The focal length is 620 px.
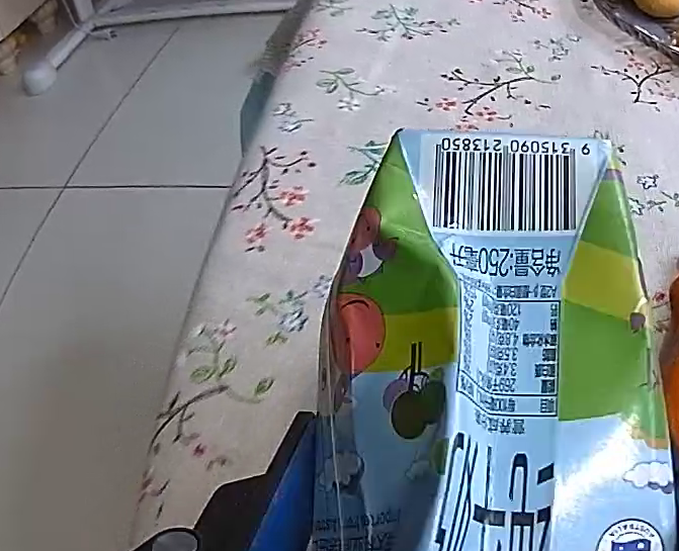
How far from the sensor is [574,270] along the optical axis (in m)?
0.096

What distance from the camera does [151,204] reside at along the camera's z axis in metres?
0.919

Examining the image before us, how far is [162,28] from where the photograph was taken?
51.33 inches

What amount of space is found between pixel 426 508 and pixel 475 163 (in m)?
0.060

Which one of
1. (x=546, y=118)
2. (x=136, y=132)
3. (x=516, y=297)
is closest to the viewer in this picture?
(x=516, y=297)

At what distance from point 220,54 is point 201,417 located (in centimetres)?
113.1

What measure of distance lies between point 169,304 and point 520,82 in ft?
1.993

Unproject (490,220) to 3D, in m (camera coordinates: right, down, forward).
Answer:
(0.025, -0.009, 0.103)

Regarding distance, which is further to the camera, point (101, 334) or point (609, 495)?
point (101, 334)

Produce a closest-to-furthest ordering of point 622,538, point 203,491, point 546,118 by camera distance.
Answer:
point 622,538, point 203,491, point 546,118

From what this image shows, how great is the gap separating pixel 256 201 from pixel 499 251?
15.9 centimetres

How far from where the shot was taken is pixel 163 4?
53.19 inches

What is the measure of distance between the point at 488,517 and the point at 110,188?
38.48 inches

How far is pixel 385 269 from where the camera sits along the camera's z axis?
4.03 inches

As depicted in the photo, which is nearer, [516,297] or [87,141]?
[516,297]

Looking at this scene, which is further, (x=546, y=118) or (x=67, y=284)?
(x=67, y=284)

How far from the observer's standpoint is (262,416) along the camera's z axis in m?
0.186

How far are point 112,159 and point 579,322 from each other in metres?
1.031

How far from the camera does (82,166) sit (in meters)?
1.007

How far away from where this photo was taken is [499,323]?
9.4 cm

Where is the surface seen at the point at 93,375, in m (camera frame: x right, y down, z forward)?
(-0.312, 0.122, 0.733)

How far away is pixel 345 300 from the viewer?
0.340 feet

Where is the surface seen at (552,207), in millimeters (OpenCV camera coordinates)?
(36, -12, 102)
